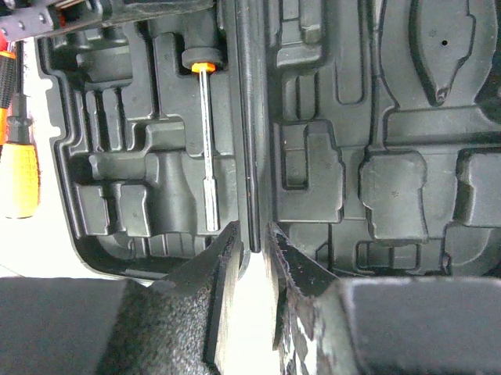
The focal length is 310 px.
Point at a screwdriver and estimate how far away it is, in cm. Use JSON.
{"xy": [202, 69], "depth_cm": 18.3}
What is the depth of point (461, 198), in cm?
16.6
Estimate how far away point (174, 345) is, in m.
0.043
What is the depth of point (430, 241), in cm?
17.6
